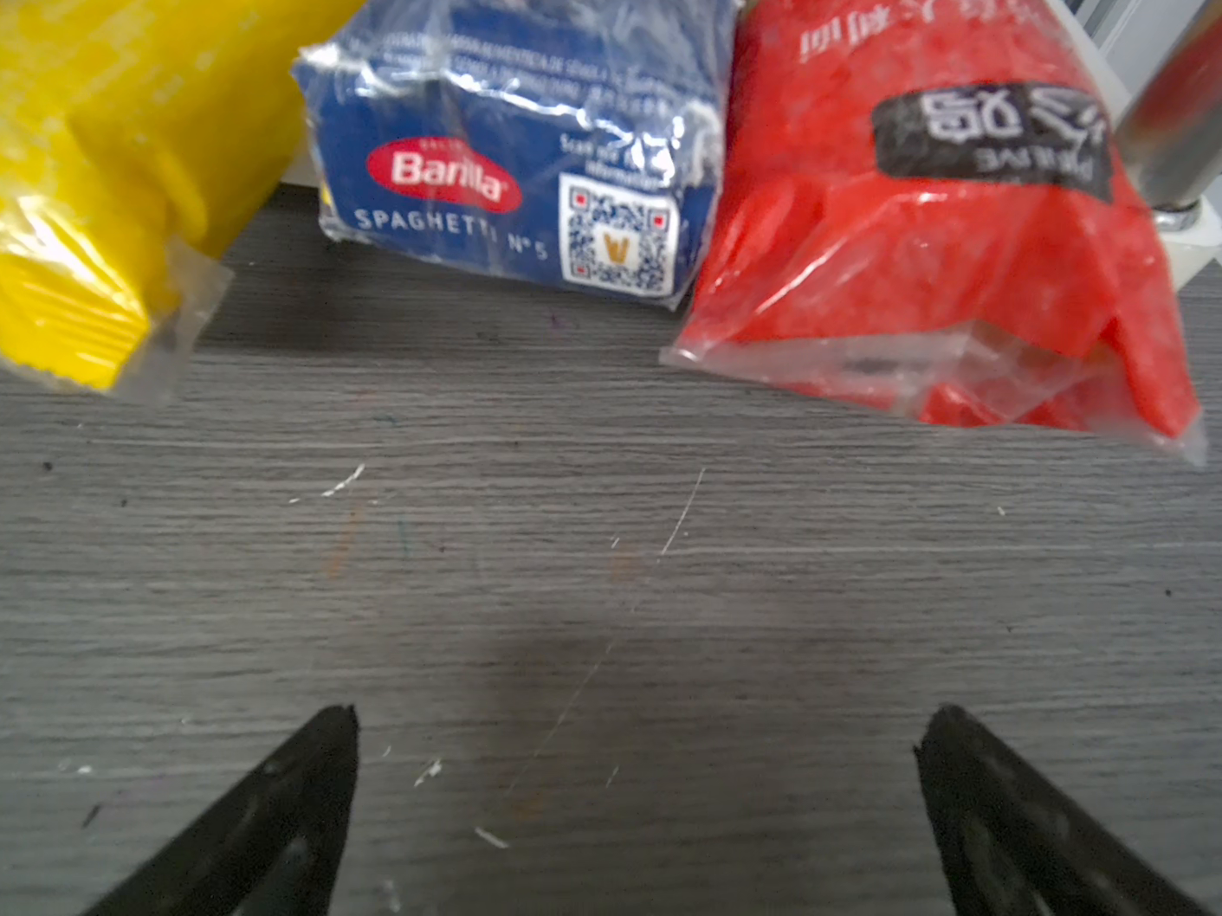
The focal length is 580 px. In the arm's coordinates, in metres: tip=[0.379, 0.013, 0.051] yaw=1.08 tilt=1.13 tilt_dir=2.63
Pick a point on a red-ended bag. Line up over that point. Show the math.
Red-ended bag: at (938, 279)
Spot straight below the gripper: (628, 773)
Offset right in the image ~ 0.039 m
Offset up in the image ~ 0.045 m
Image right, in the arm's axes = (cos(yaw), sin(yaw)) = (cos(1.08), sin(1.08)) = (0.471, 0.882)
Image up, in the arm's axes = (-sin(yaw), cos(yaw)) = (-0.882, 0.471)
Move = offset right * image right + offset up * image up = 0.039 * (0.471, 0.882) + 0.045 * (-0.882, 0.471) = (-0.021, 0.056) m
New position = tip + move = (0.379, 0.013) + (-0.021, 0.056) = (0.358, 0.069) m
Length of the move = sqrt((-0.021)**2 + 0.056**2) = 0.060 m
Lined up already (within 0.02 m)? 0.060 >= 0.02, so no
